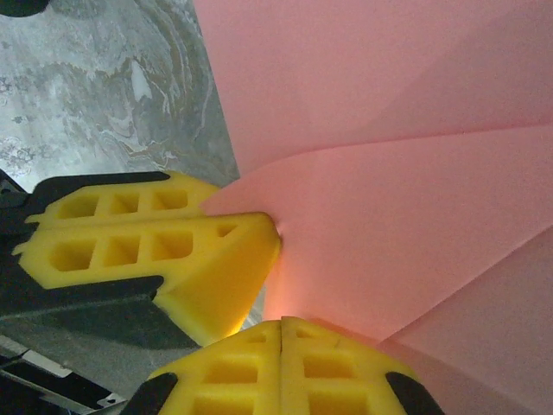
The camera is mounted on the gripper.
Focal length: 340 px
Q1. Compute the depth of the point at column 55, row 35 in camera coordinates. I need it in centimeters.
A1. 24.8 cm

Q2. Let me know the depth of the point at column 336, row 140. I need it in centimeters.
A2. 7.8 cm

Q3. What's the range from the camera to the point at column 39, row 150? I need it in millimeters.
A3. 551 mm

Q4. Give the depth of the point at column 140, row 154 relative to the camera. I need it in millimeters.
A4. 182 mm

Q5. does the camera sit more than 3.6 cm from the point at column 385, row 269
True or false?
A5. true

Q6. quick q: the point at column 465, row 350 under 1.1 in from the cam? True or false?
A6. false

